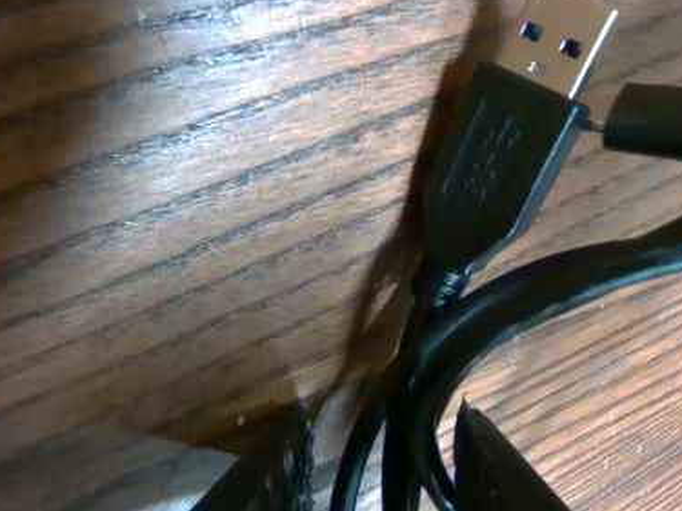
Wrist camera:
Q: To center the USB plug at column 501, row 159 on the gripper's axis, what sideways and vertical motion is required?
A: 1.7 centimetres right; 4.4 centimetres up
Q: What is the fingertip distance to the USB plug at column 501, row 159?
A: ~4.8 centimetres
